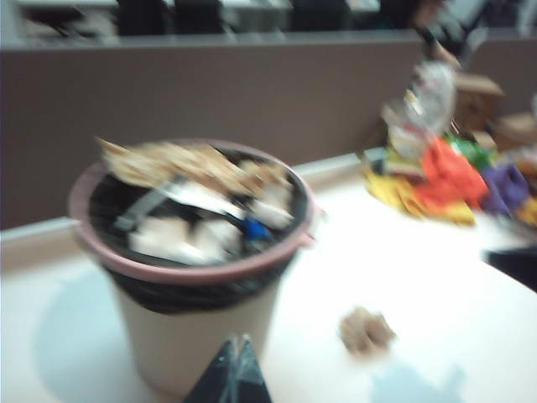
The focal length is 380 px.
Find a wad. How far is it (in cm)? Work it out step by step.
Pixel: (367, 330)
Endpoints: (344, 346), (385, 319)
Apparent size = √((385 − 344)² + (346 − 319)²) = 49 px
Real size ≈ 7.6 cm
Depth = focal length × real size / apparent size = 380 × 7.6 / 49 = 58.9 cm
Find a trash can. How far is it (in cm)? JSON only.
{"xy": [192, 252], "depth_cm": 38.5}
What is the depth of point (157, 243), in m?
0.391
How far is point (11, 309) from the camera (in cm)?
57.7
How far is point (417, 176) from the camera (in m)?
0.924
